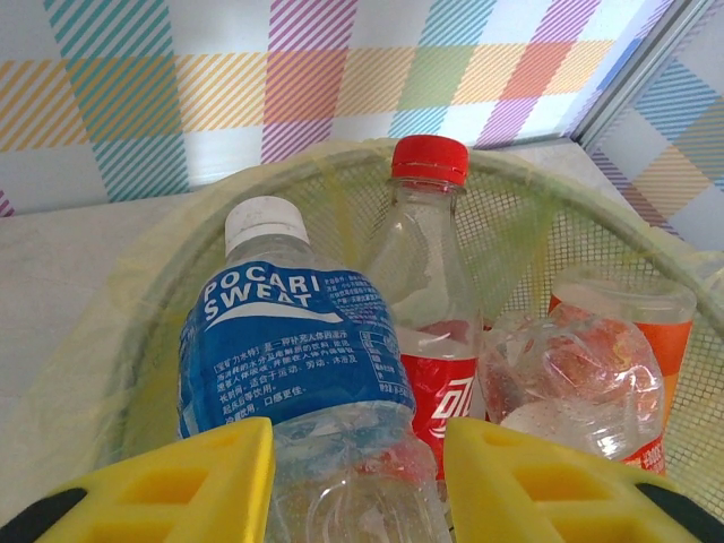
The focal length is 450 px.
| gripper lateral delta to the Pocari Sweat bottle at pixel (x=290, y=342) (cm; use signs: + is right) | -1.7 |
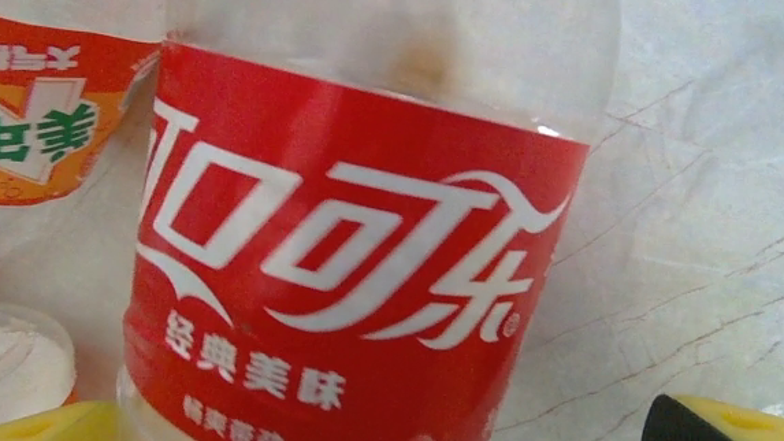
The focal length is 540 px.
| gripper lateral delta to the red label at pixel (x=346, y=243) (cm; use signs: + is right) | -0.5 |
